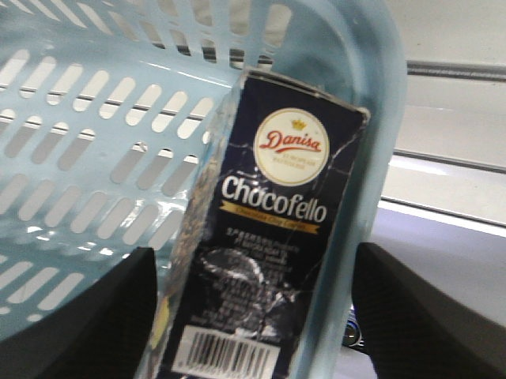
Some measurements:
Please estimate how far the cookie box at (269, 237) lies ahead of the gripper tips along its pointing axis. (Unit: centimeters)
0.5 centimeters

